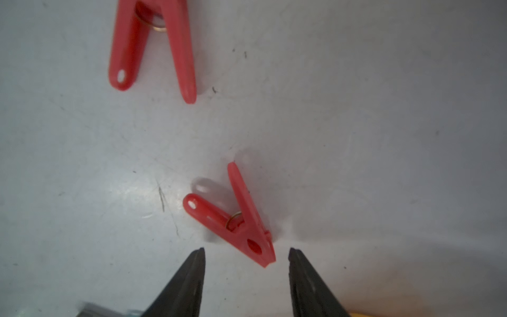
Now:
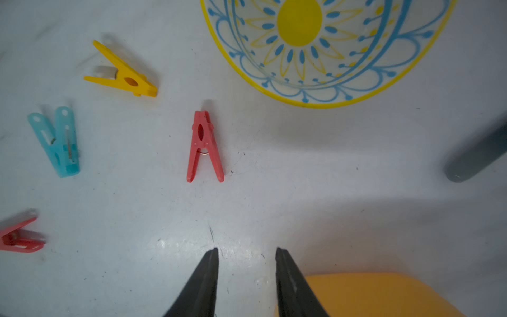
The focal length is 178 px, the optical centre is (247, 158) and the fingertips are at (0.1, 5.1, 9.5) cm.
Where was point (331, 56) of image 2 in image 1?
out of view
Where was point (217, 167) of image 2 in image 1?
[185, 68]
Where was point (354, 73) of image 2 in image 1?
out of view
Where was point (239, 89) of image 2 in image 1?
out of view
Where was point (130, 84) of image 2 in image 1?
out of view
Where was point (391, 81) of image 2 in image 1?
out of view
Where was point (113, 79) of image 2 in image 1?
out of view
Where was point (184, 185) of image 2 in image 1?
[110, 96]
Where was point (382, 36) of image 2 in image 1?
out of view
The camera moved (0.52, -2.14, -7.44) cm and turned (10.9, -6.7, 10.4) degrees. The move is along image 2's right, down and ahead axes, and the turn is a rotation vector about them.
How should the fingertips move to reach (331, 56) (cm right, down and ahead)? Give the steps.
Match in image 1: out of view, so can't triangulate
Depth ≈ 12.9 cm
Right of the camera ≈ 6.1 cm
Down from the camera ≈ -7.0 cm
Offset = (right, down, depth) - fingertips = (6.1, -7.0, 12.9) - (0.1, 5.1, 9.5) = (6.0, -12.1, 3.4) cm
If I closed now, would that point be between the fingertips? no
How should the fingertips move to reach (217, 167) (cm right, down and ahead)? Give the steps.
Match in image 1: (185, 68)
Lens distortion: small
Corrected for the turn = (185, 68) rotated by (-10.9, 6.7, -10.4) degrees = (200, 119)
Shift in y = 119 - 167 = -48 px
Pixels from centre = 119 - 158 = -39 px
Depth = (focal length × move down - pixels from centre × move ahead) / shift = (178 × (-2.14) - (-39) × (-7.44)) / (-48) = (-380.92 - 290.16) / (-48) = -671.08 / (-48) = 14.0 cm
Right of the camera = (x - centre x) × depth / focal length = (217 - 247) × 14.0 / 178 = -2.4 cm
Down from the camera = (y - centre y) × depth / focal length = (167 - 158) × 14.0 / 178 = 0.7 cm
Offset = (right, down, depth) - fingertips = (-2.4, 0.7, 14.0) - (0.1, 5.1, 9.5) = (-2.5, -4.4, 4.5) cm
If I closed now, would that point be between the fingertips? no
